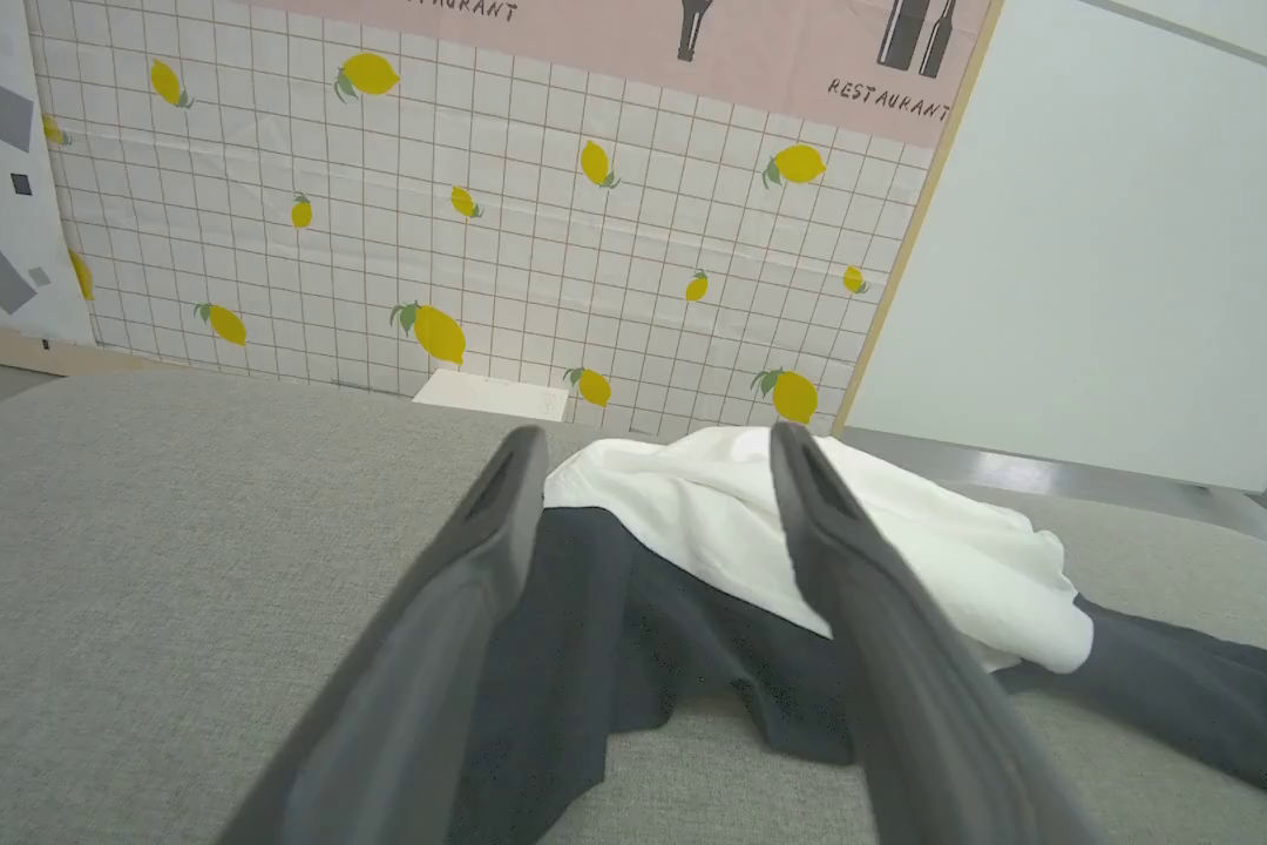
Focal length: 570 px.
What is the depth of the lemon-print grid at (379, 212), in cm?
83.8
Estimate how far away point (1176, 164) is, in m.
0.94
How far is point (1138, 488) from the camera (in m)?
1.25
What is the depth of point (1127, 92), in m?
0.89
